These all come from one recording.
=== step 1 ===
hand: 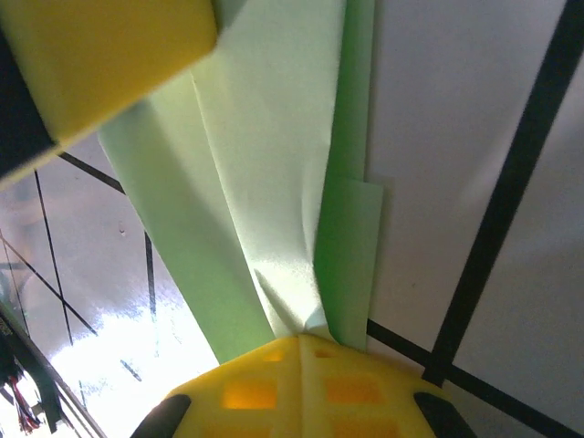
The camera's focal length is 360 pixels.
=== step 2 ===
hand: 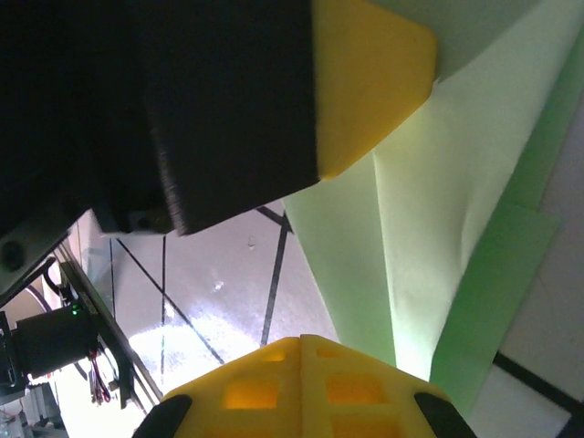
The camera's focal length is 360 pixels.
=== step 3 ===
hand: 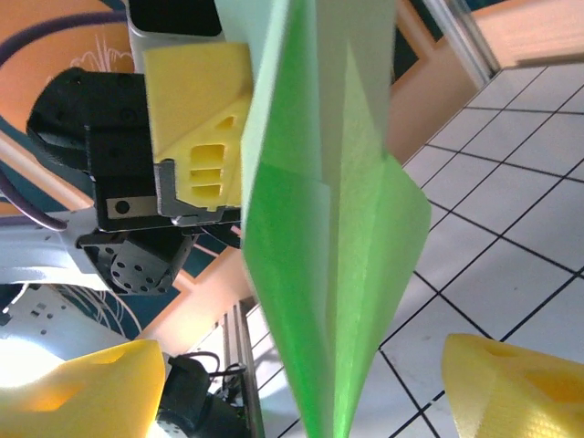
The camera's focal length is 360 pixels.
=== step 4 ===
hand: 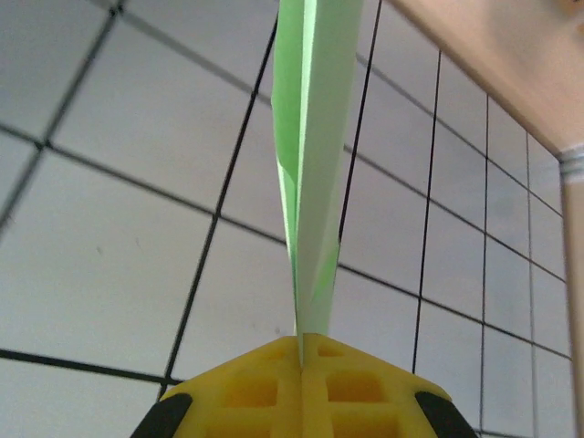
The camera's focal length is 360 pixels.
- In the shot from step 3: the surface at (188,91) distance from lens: 9.4 cm
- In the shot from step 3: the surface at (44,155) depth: 23.4 cm
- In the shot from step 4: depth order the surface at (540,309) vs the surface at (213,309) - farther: the surface at (540,309)
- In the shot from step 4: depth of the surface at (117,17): 22.1 cm
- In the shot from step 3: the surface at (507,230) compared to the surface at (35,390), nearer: the surface at (35,390)
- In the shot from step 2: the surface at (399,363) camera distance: 11.3 cm
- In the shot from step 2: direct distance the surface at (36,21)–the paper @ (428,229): 9.6 cm
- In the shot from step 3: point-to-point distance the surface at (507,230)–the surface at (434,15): 49.3 cm
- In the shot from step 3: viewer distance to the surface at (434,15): 69.8 cm
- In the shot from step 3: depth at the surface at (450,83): 75.4 cm
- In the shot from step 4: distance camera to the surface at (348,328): 27.1 cm
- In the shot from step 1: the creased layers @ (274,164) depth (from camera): 8.2 cm
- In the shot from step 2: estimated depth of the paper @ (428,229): 9.7 cm
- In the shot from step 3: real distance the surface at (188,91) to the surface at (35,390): 7.5 cm
